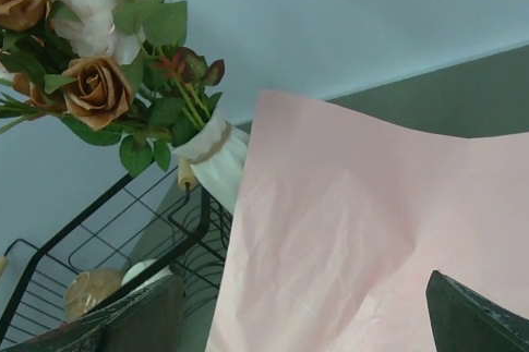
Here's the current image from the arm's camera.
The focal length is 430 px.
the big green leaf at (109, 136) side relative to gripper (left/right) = Left.
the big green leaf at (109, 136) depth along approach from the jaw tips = 22 cm.
